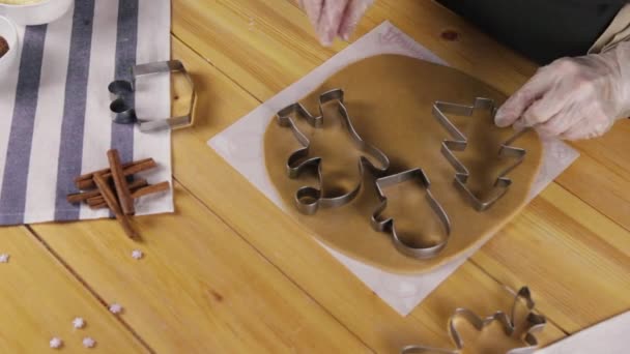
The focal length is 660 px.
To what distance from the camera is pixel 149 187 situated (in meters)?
0.76

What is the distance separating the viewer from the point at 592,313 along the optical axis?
711 mm

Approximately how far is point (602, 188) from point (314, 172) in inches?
13.9

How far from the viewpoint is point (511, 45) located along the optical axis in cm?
93

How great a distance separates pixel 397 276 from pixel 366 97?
262 mm

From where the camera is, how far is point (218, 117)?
0.84 m

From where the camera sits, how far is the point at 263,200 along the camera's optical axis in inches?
30.3

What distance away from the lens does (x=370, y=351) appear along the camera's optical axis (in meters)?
0.67

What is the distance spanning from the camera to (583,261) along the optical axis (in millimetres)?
746

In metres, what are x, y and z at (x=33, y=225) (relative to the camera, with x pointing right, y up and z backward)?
(-0.32, -0.05, -0.74)

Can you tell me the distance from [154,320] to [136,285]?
5cm

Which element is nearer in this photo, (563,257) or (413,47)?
(563,257)

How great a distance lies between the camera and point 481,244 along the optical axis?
29.5 inches

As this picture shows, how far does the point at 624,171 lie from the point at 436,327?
1.11 ft

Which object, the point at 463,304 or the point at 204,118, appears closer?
the point at 463,304

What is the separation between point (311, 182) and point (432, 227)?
5.9 inches

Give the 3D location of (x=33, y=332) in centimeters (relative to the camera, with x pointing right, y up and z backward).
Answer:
(-28, -16, -66)

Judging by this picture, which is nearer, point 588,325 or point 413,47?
point 588,325

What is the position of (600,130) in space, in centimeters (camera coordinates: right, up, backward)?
(35, 6, -81)

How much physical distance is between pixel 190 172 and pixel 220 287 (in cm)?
16

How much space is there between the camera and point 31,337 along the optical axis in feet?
2.16
